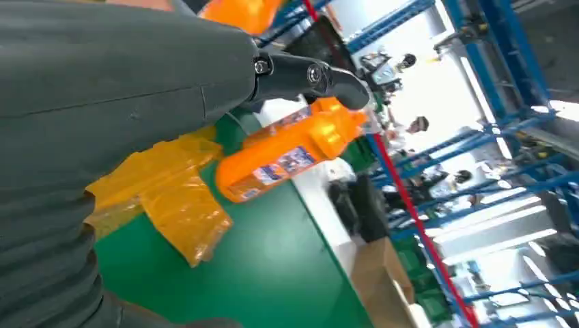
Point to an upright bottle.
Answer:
(287, 154)

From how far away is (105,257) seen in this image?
1.058 ft

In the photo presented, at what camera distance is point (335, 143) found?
1.556ft
